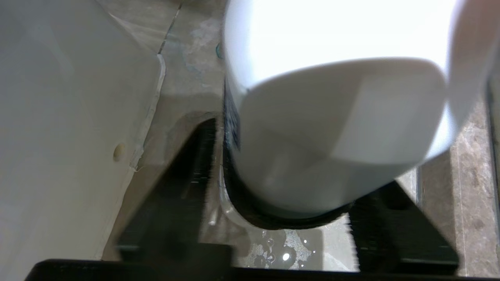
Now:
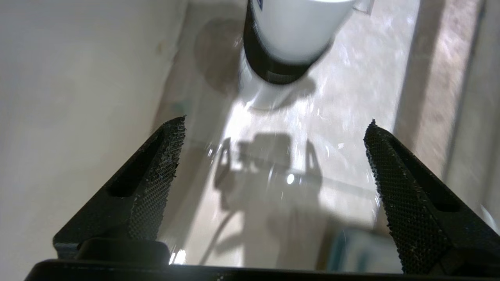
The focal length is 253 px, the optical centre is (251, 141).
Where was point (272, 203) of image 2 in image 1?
out of view
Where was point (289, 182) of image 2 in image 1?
out of view
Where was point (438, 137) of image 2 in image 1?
[486, 251]
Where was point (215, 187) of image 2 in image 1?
out of view
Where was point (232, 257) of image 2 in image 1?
out of view
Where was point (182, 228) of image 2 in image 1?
out of view
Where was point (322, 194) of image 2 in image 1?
out of view
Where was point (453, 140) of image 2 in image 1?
out of view
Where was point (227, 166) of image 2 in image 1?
out of view
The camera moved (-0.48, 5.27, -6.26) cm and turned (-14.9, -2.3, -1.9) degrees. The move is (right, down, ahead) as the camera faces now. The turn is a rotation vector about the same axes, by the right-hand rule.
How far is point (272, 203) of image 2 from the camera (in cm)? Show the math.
In image 1: out of view, so can't triangulate
Depth by eye ≈ 32.7 cm
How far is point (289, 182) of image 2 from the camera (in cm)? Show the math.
In image 1: out of view, so can't triangulate
Depth by eye ≈ 33.1 cm
